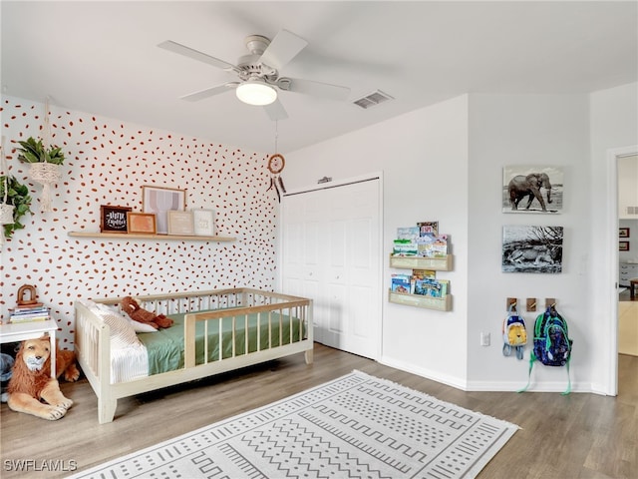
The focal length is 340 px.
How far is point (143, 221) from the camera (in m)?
3.666
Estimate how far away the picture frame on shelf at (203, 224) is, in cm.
414.8
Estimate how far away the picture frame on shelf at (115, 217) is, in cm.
351.8
